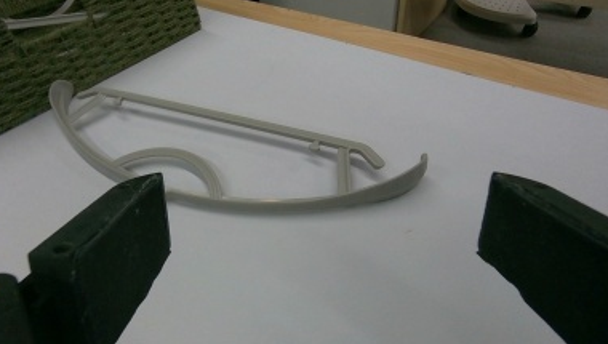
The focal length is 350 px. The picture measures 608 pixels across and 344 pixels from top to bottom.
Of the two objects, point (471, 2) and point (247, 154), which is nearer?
point (247, 154)

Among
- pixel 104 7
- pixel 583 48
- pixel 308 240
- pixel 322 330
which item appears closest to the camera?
pixel 322 330

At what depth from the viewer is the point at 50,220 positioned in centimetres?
28.0

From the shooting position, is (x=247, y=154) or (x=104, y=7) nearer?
(x=247, y=154)

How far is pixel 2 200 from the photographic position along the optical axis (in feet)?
0.979

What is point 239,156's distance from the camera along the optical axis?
318mm

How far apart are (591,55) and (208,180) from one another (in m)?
1.778

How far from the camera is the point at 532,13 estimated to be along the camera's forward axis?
153.6 cm

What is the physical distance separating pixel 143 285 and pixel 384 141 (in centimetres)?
26.9

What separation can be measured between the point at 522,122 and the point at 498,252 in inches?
11.31

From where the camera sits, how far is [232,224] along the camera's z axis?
10.47 inches

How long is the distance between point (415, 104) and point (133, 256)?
32.7 cm

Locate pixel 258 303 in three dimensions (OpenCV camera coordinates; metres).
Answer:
(-0.029, 0.084, 0.222)

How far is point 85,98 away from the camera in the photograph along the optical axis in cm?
40.8

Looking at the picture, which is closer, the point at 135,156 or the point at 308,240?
the point at 308,240

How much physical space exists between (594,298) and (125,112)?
1.353ft

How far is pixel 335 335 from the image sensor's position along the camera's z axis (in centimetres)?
20.7

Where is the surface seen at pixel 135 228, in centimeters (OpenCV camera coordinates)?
(-3.7, 1.2, 7.5)

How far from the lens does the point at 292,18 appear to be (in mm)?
556

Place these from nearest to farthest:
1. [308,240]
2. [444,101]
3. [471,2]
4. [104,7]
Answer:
[308,240]
[444,101]
[104,7]
[471,2]

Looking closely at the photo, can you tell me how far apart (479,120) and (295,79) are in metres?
0.197

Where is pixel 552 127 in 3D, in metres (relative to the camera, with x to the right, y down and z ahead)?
(0.222, -0.040, 0.315)

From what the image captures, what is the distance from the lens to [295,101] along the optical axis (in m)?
0.371
